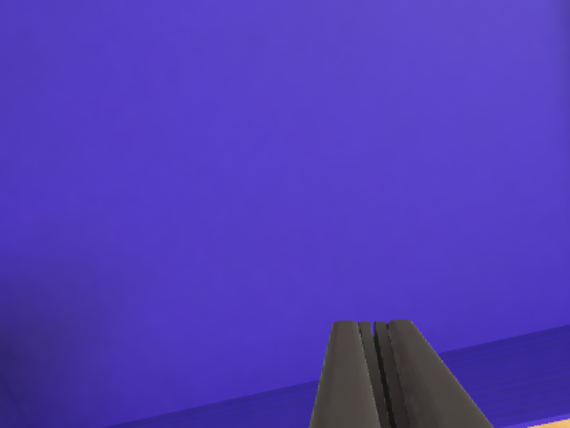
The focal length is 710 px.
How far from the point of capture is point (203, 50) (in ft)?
0.803

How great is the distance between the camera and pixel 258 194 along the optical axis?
0.883 ft

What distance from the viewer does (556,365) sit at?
10.97 inches

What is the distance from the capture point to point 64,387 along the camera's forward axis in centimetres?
31.0

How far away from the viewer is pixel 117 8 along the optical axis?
23.8cm

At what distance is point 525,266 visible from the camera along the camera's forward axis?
0.285 m

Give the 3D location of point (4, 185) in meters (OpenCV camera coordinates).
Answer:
(-0.105, -0.011, 0.266)

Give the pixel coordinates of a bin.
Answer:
(259, 175)

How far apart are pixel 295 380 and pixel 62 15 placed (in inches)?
6.87

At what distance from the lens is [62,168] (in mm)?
264

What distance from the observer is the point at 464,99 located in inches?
9.99

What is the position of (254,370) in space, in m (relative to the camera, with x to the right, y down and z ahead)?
(-0.013, 0.068, 0.307)
